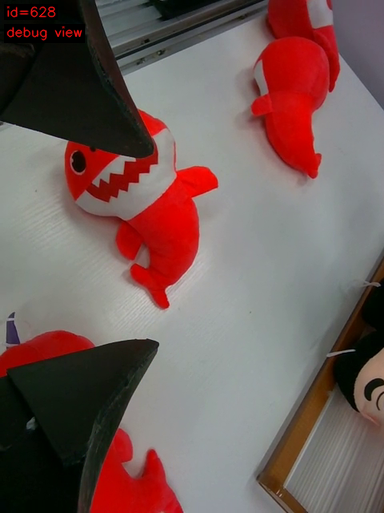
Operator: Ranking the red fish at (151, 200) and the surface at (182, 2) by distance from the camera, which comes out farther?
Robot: surface at (182, 2)
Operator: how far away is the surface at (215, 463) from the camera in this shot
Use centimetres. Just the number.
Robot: 34.7
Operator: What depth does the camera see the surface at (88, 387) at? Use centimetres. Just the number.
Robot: 9.4
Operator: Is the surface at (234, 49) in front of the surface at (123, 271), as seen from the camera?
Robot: nope
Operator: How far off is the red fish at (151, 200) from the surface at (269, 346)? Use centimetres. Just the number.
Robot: 24.5
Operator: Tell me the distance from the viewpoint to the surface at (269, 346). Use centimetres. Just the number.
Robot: 41.2
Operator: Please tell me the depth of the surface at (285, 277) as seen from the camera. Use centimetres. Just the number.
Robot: 45.2
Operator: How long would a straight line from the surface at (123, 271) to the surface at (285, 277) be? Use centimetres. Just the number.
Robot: 23.1
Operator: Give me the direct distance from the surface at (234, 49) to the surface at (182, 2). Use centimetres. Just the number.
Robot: 10.9
